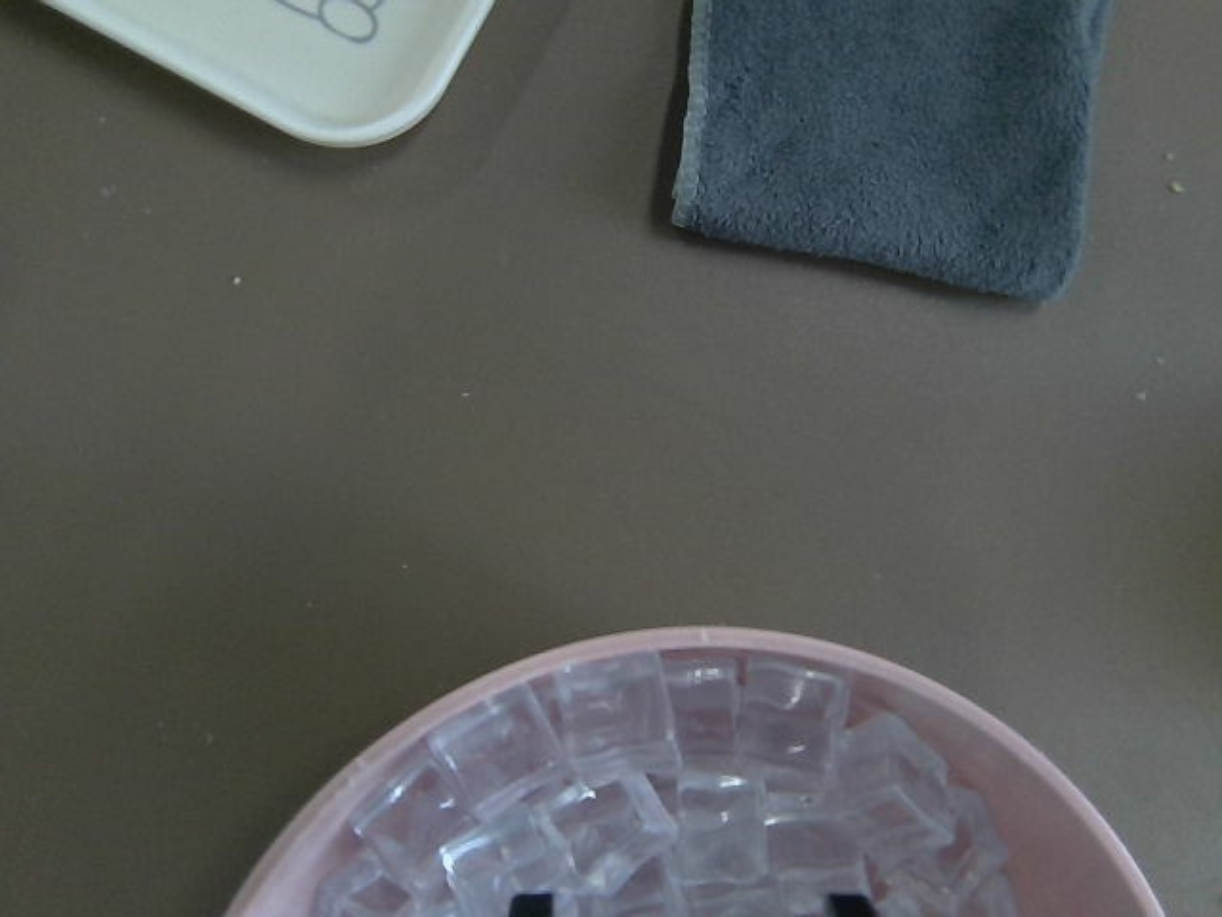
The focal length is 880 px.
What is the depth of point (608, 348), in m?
0.268
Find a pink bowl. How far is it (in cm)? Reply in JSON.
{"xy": [1072, 868], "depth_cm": 18.5}
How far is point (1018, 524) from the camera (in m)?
0.273
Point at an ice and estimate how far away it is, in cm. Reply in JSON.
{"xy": [499, 749], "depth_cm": 19.6}
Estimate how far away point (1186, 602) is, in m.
0.274
